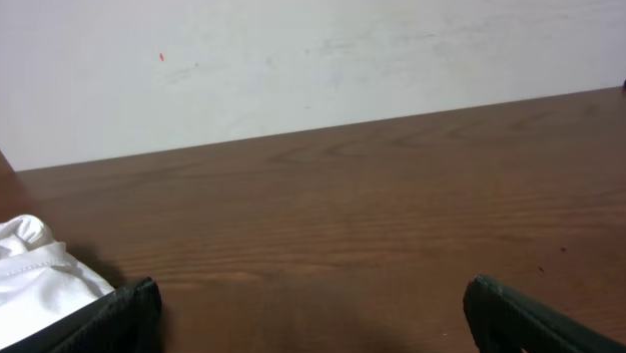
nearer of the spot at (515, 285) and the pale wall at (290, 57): The spot at (515, 285).
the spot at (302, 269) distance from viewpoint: 32.3cm.
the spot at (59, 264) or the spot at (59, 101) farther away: The spot at (59, 101).
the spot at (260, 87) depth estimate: 57.6cm.
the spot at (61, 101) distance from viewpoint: 57.2cm.
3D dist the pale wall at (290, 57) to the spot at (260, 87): 7.4cm.
